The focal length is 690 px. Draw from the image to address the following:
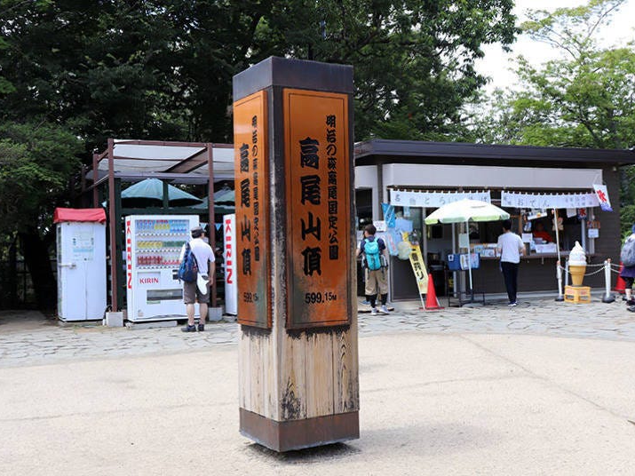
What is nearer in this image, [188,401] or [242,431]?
[242,431]

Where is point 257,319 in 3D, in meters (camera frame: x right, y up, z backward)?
(-0.44, -0.60, -5.06)

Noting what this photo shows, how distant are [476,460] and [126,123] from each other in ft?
58.1

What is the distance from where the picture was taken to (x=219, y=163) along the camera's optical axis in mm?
16017

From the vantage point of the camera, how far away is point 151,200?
57.2 feet

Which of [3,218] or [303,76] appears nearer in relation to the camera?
[303,76]

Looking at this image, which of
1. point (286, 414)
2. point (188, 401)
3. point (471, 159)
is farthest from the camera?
point (471, 159)

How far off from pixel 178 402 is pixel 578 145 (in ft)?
91.3

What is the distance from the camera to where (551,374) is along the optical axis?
768 centimetres

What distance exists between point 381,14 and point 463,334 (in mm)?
14741

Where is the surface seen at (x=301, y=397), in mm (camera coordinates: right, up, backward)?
(-114, -1138, -4911)

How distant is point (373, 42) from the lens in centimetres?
2367

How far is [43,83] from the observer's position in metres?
17.7

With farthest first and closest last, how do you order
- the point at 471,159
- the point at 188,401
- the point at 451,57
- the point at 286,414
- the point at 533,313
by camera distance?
1. the point at 451,57
2. the point at 471,159
3. the point at 533,313
4. the point at 188,401
5. the point at 286,414

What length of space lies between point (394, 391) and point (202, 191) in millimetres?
15438

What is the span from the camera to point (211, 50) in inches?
814

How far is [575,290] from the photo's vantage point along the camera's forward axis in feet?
51.8

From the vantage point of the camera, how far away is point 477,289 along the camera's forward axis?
1689 cm

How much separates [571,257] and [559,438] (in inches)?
443

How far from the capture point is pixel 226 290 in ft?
45.8

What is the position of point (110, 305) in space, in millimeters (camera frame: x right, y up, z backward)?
(-4145, -1361, -13811)

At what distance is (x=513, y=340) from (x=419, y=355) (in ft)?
6.06
